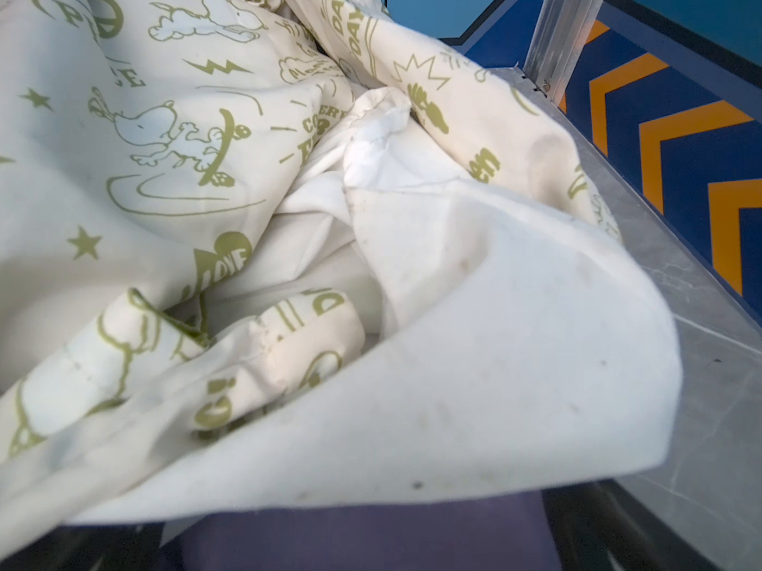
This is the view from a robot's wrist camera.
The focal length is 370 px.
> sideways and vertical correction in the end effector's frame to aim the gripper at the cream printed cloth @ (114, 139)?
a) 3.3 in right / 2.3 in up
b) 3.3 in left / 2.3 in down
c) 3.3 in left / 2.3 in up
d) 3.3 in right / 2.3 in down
c
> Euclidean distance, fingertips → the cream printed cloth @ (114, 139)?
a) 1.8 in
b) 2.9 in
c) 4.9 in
c
